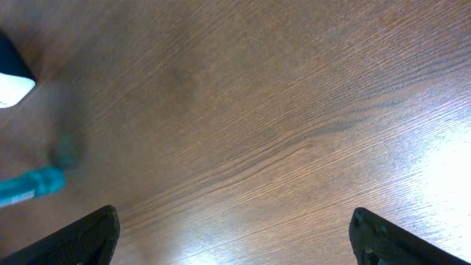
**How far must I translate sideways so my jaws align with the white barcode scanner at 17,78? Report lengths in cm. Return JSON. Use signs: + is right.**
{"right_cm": -31.4}

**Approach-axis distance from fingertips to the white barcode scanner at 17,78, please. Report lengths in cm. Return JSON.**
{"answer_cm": 26.8}

